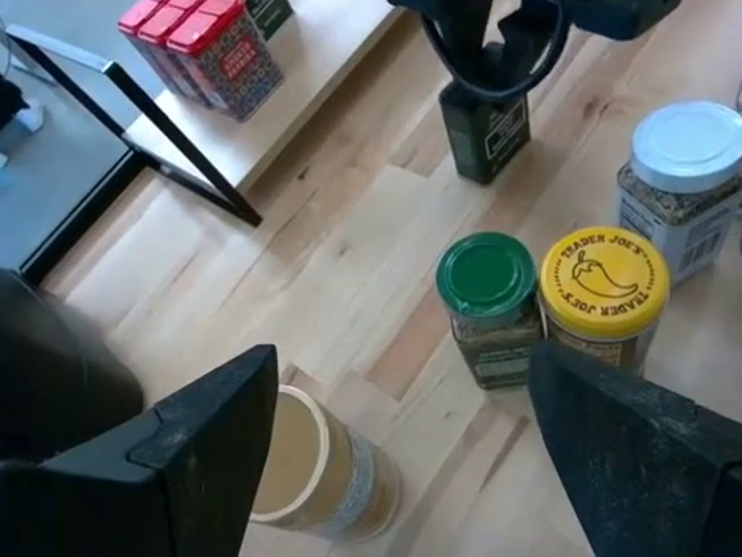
Input: Tracing a straight line with your finger from the green-lidded jar at column 484, row 268 toward the yellow-lidded jar at column 604, row 272, do you move left or right?
Output: Right
Input: If a scanner moves across this frame right to left, which of the yellow-lidded jar at column 604, row 272 or the green-lidded jar at column 484, row 268 gets scanned earlier?
Output: The yellow-lidded jar
Input: Sweeping sideways from the photo's centre, which direction gets you to the edge without ever passing the white-lidded jar at column 682, row 175, left or right?
Output: Left
Input: Quick one, camera's view: which side of the white-lidded jar at column 682, row 175 is closer to the gripper, left or right?
Output: Left
